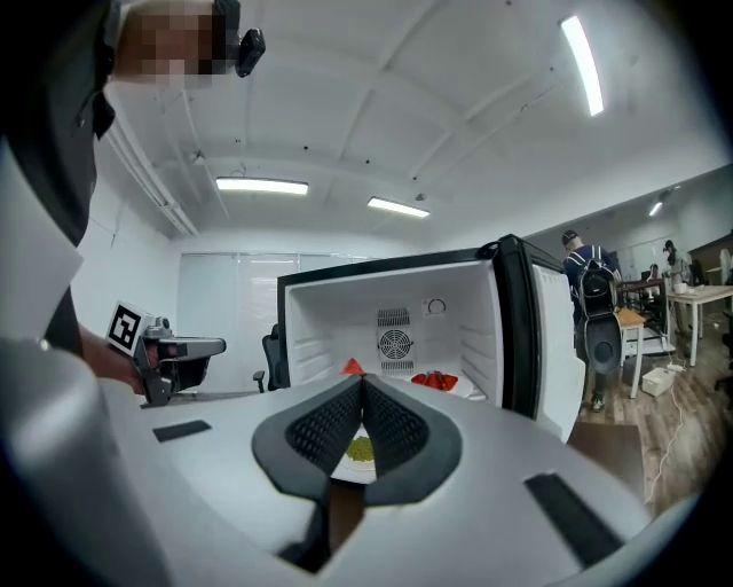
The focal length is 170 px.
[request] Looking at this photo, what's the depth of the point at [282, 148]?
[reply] Roughly 210.7 centimetres.
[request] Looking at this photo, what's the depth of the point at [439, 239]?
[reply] Roughly 398.9 centimetres.
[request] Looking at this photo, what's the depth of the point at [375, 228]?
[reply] Roughly 400.8 centimetres.
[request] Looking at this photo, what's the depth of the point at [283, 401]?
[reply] Roughly 6.5 centimetres.
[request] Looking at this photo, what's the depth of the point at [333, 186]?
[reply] Roughly 295.9 centimetres.
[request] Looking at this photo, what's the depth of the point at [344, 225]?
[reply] Roughly 367.4 centimetres.
